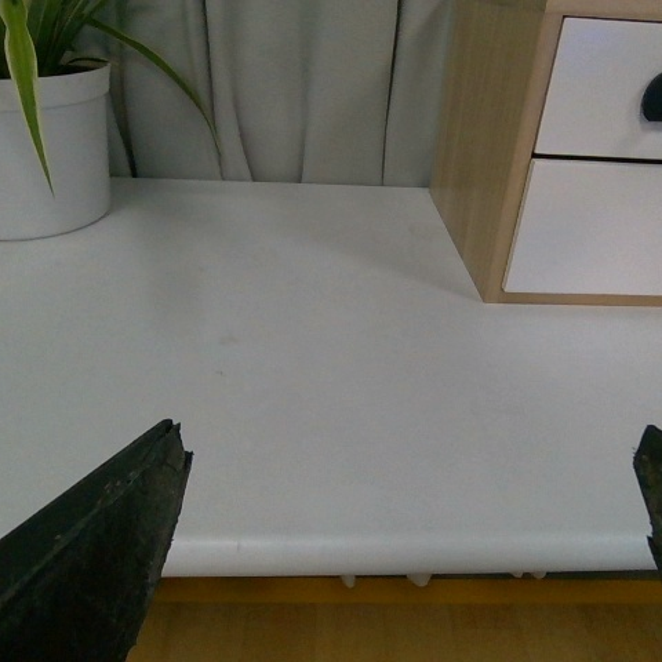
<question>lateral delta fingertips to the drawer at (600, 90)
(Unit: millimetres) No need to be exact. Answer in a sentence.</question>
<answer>The lateral offset of the drawer at (600, 90) from the gripper fingertips is 145 mm to the right.</answer>
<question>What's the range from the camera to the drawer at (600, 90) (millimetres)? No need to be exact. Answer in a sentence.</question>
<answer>The range from the camera to the drawer at (600, 90) is 340 mm.</answer>
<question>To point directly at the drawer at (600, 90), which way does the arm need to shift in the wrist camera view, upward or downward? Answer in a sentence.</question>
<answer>For pointing at the drawer at (600, 90), the required shift in the wrist image is up.</answer>
